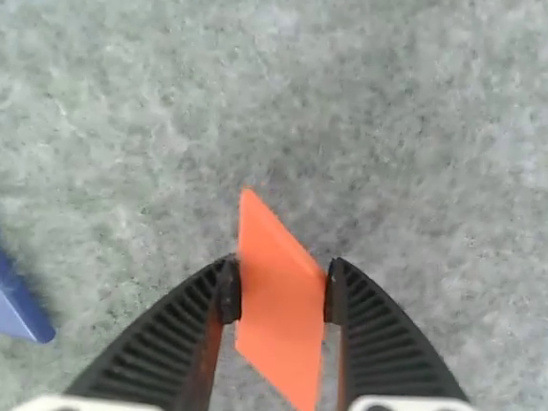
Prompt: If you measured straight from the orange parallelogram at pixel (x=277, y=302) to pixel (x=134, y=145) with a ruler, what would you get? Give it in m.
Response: ~0.068 m

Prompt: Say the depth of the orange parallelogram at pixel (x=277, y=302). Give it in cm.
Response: ~12.9 cm

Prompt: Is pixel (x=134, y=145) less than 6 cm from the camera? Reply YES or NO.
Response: NO

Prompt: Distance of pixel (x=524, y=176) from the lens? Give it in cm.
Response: ~15.1 cm

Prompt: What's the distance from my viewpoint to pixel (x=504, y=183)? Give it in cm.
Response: ~15.0 cm

